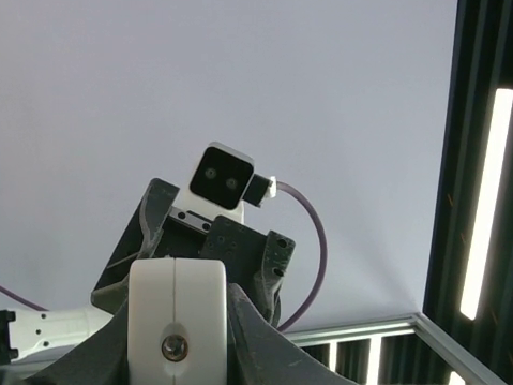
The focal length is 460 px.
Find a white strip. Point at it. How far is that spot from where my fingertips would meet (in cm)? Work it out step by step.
Where the fingertips would meet: at (188, 293), depth ≈ 14.9 cm
White strip: at (497, 133), depth ≈ 221.8 cm
Forward = object depth − fingertip depth = 221.8 − 14.9 = 206.9 cm
Right of the fingertips ≈ 149.6 cm
Down from the fingertips ≈ -49.9 cm
Straight-line distance = √(forward² + right² + down²) = √(206.9² + 149.6² + (-49.9)²) = 260.1 cm
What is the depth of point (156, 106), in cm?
81.8
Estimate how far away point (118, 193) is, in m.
0.863
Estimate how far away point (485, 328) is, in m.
2.447
